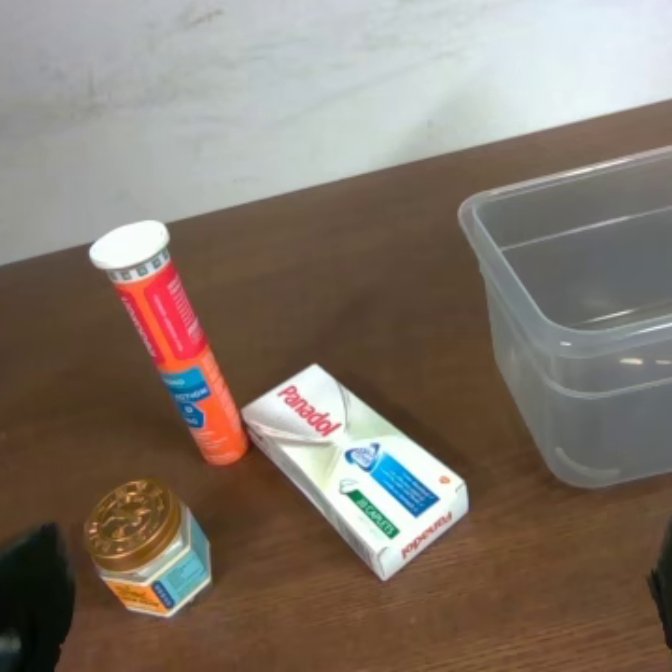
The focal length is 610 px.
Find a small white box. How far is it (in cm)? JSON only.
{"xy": [387, 493], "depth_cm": 26.7}
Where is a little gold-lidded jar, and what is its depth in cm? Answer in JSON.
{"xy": [146, 540], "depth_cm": 24.3}
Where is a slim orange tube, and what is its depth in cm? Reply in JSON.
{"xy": [129, 252], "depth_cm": 25.5}
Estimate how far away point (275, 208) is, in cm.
58.2
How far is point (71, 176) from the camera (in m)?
0.58
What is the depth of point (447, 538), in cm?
27.3
